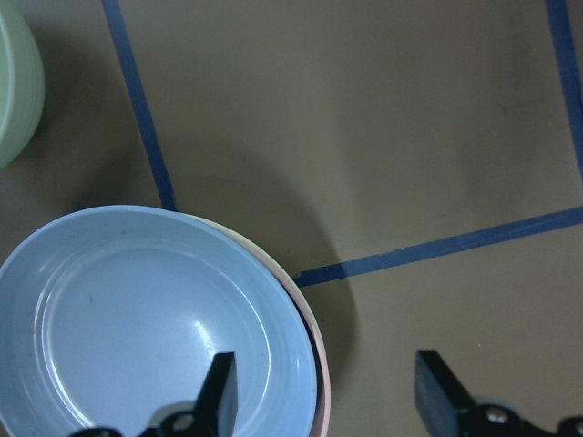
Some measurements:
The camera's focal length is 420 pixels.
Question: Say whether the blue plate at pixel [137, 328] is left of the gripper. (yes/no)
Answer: yes

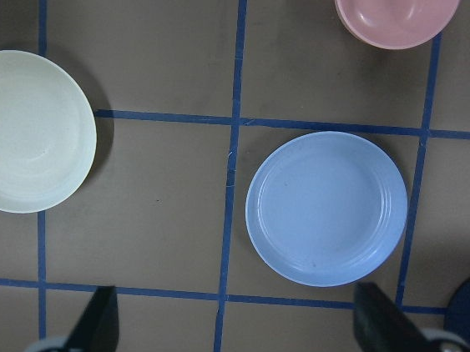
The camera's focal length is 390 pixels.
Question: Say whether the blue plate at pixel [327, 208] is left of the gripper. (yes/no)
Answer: no

